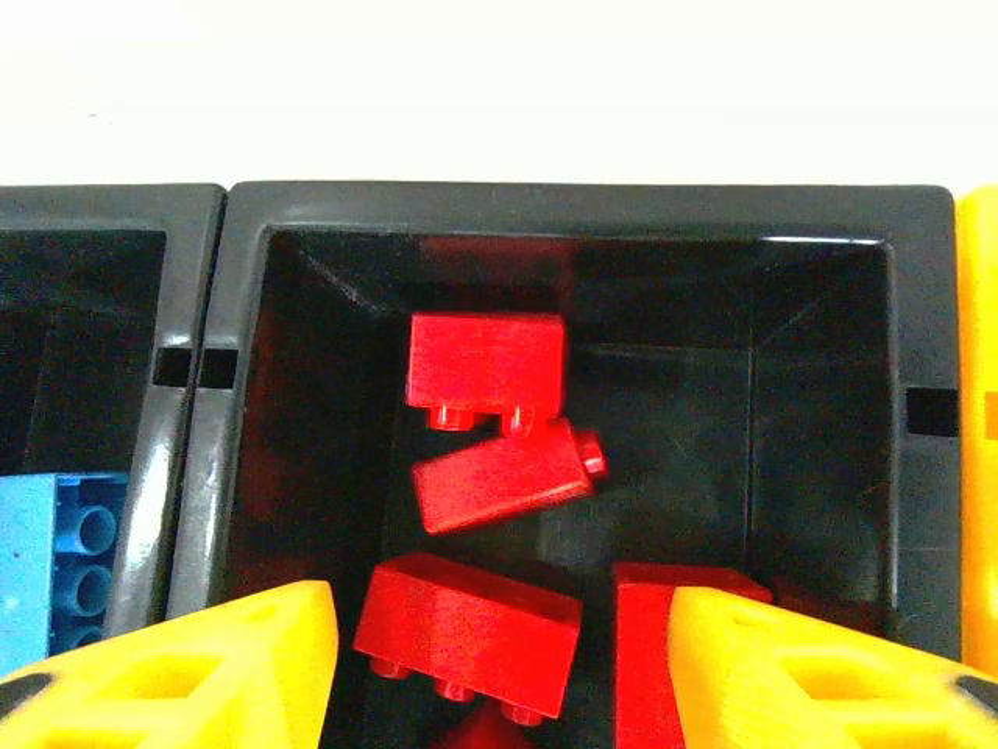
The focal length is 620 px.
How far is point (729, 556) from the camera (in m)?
0.16
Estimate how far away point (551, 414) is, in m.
0.13
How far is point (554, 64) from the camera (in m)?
0.19
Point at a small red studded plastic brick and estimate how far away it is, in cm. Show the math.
Position in the image: (493, 635)
Endpoints: (365, 604), (570, 668)
Apparent size = √((570 - 365)² + (668 - 604)²) = 215 px
Physical size ≈ 4.8 cm
Distance from the camera = focal length × physical size / apparent size = 620 × 4.8 / 215 = 13.8 cm
